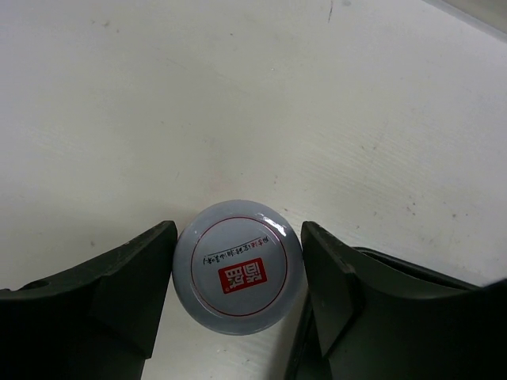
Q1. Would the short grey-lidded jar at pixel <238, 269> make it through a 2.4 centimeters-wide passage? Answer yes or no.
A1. no

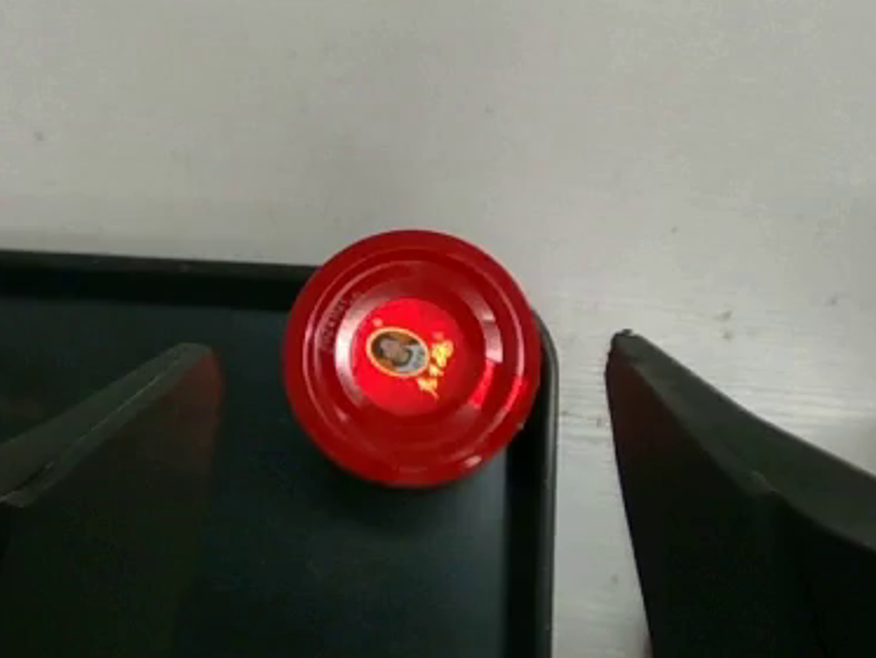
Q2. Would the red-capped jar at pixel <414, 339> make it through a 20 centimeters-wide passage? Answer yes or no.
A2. yes

